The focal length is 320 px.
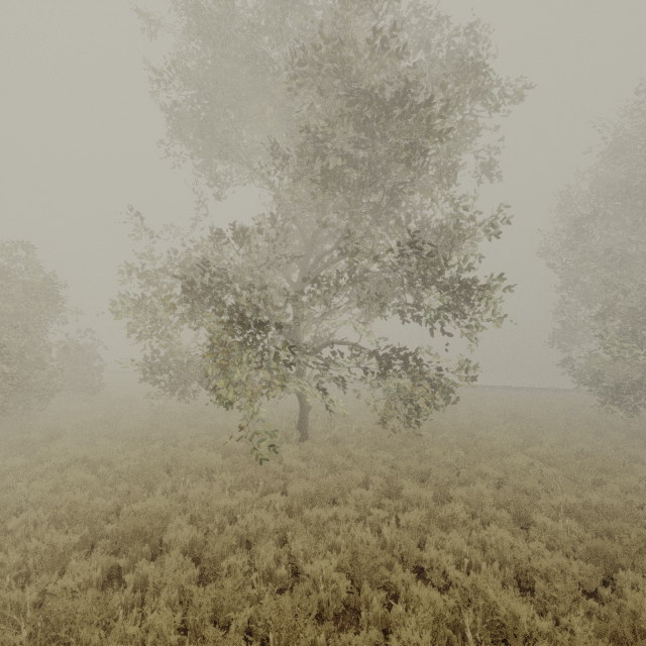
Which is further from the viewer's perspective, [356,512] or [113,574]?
[356,512]

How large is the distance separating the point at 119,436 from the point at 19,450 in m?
2.48

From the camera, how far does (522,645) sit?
3844 mm

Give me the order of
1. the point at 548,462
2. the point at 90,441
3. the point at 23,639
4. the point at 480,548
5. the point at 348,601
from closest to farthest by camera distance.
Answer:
the point at 23,639 < the point at 348,601 < the point at 480,548 < the point at 548,462 < the point at 90,441

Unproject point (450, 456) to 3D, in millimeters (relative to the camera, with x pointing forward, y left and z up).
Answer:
(10492, -4148, -4344)

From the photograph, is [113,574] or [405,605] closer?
[405,605]

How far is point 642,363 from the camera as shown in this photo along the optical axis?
13.6 meters

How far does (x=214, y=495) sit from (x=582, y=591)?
6.82 m

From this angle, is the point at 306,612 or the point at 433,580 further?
the point at 433,580

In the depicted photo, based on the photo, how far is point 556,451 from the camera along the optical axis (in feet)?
40.2

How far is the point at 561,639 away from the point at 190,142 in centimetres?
1556

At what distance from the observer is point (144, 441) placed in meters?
11.7

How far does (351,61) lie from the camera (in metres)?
6.54

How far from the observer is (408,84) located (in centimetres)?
612

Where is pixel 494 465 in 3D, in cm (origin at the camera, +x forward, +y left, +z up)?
(1010, -535, -447)

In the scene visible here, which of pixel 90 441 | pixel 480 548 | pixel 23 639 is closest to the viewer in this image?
pixel 23 639

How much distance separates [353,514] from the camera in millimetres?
6559

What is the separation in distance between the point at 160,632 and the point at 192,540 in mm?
2090

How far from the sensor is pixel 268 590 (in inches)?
186

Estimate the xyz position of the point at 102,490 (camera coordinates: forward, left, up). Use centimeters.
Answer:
(718, 491, -372)

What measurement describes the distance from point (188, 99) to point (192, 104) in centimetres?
79

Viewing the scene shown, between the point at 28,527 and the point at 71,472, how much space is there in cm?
198

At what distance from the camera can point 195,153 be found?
12.6m
